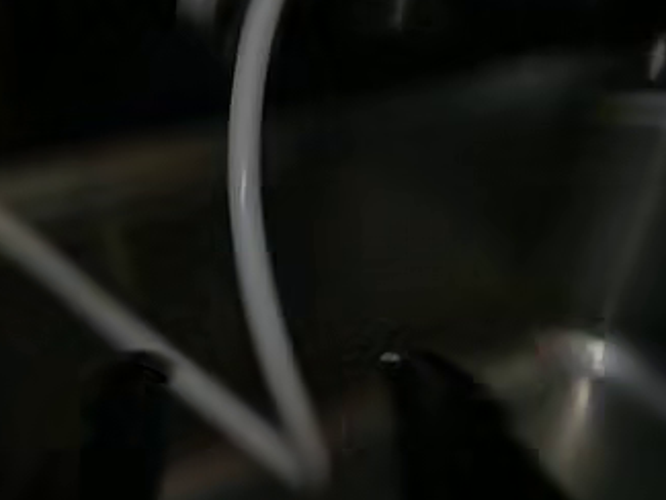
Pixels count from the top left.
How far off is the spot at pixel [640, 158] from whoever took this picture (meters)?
The depth is 0.477 meters.
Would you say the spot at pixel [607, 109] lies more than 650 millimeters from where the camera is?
No.
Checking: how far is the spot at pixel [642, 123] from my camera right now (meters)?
Maybe 0.471 meters.
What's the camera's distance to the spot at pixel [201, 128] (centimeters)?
38.4 centimeters, roughly.
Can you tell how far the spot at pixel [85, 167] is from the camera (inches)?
Maybe 13.4 inches.
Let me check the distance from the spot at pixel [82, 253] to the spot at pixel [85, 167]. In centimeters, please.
They're about 3.8 centimeters apart.
